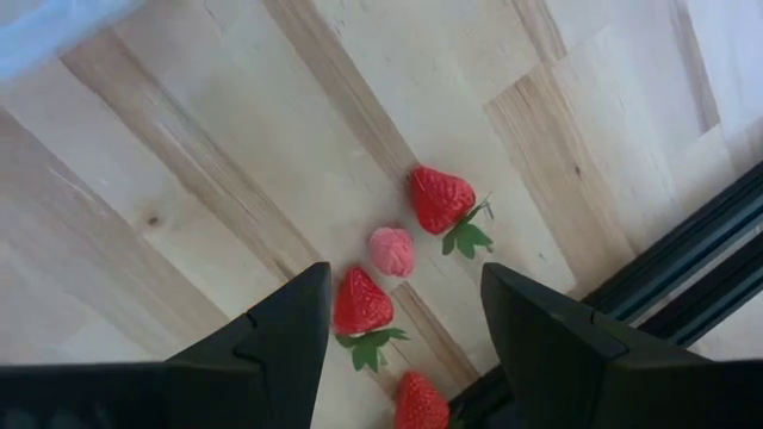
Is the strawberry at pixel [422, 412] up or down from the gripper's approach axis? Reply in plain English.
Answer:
Shift down.
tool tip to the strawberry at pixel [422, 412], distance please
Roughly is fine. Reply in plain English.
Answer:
Roughly 155 millimetres.
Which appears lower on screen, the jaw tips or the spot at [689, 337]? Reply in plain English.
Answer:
In the camera image, the spot at [689, 337] appears lower than the jaw tips.
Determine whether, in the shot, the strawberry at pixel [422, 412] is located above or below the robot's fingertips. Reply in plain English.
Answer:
In the shot, the strawberry at pixel [422, 412] is below the robot's fingertips.
